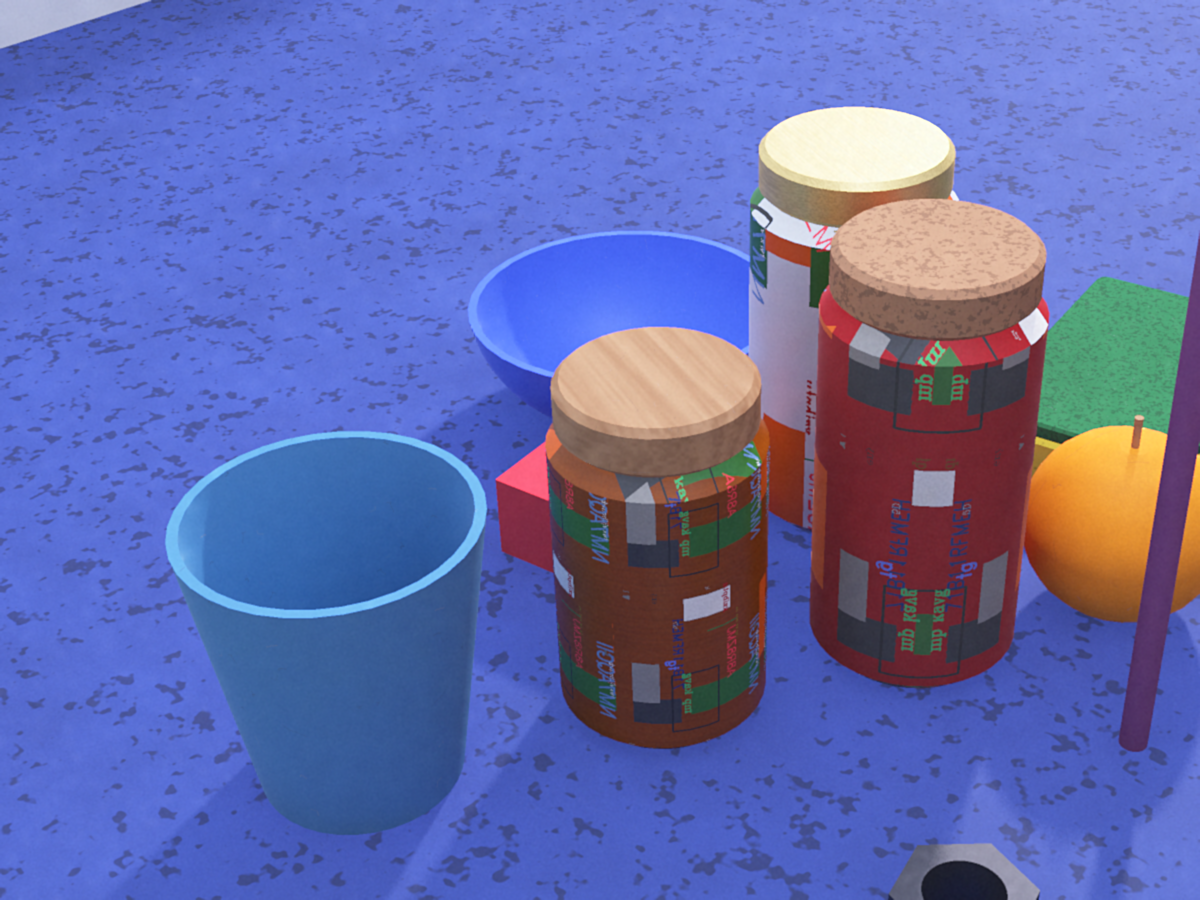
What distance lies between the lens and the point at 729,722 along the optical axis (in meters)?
0.510

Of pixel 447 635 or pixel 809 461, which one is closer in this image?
pixel 447 635

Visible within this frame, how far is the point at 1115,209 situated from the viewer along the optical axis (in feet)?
2.589

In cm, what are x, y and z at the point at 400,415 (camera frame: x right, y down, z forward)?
(-7.4, -1.3, 67.1)

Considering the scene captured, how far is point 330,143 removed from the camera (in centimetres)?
88.1

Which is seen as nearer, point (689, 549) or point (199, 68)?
point (689, 549)

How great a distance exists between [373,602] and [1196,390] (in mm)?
207

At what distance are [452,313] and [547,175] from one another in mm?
134

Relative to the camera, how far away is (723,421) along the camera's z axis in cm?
45.8

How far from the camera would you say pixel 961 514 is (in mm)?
492

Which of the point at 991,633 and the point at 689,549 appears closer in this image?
the point at 689,549

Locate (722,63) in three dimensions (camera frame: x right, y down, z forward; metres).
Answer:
(0.064, -0.202, 0.948)

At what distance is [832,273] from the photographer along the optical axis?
0.482 metres

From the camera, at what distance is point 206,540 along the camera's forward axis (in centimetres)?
48.5

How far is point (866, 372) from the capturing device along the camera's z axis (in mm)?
476

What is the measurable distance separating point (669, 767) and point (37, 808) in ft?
0.580

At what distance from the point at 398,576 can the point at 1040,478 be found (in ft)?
0.636
